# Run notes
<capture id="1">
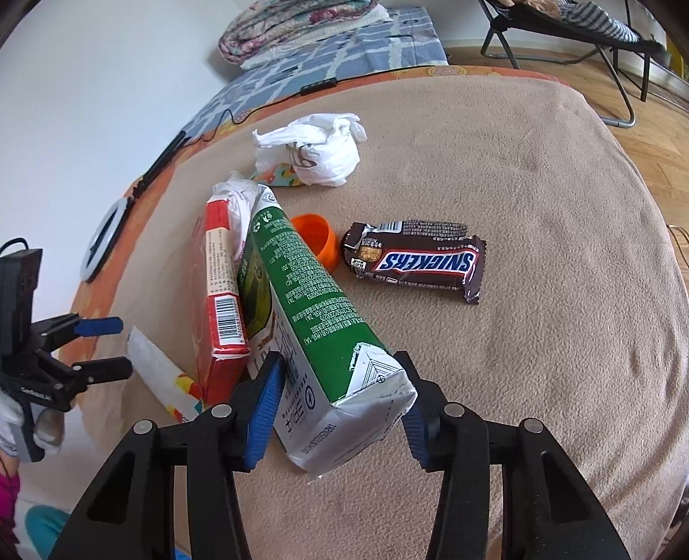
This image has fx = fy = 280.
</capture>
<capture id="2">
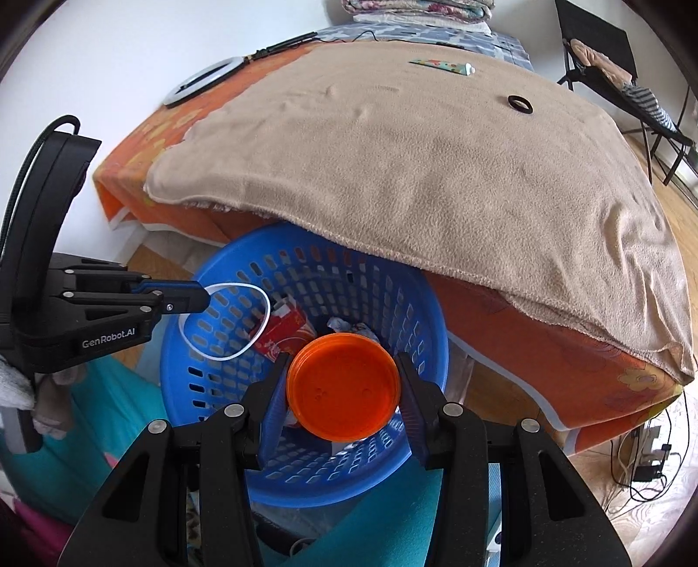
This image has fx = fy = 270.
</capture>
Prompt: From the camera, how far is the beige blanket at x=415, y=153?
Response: 0.190 m

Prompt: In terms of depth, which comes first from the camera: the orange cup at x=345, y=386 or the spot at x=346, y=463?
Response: The orange cup at x=345, y=386

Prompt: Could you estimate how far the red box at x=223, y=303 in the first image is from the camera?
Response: 0.136 m

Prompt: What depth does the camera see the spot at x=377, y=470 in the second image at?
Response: 0.142 m

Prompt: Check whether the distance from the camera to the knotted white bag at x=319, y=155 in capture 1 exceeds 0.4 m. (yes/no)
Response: No

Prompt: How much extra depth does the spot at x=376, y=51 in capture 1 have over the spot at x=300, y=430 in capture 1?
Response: 0.371 m

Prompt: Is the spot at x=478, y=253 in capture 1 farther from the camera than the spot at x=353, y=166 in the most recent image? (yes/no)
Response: No

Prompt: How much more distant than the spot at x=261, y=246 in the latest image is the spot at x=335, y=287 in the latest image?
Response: 0.069 m

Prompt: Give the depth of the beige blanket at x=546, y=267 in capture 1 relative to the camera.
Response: 0.134 m

